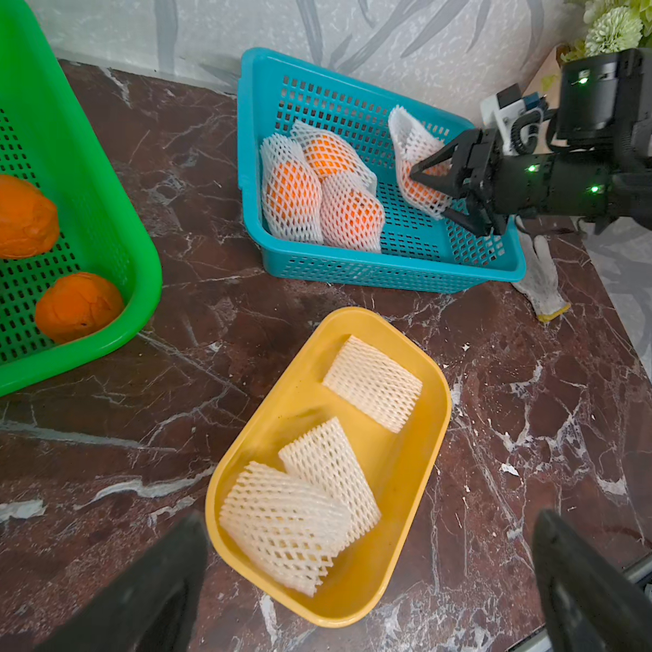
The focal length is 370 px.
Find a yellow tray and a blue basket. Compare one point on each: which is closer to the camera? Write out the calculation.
Yellow tray: pixel (396, 458), depth ≈ 39.9 cm
Blue basket: pixel (280, 82), depth ≈ 44.1 cm
Comparison: 39.9 < 44.1
Answer: yellow tray
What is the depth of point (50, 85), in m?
0.31
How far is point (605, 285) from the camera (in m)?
0.81
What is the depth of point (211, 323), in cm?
38.4
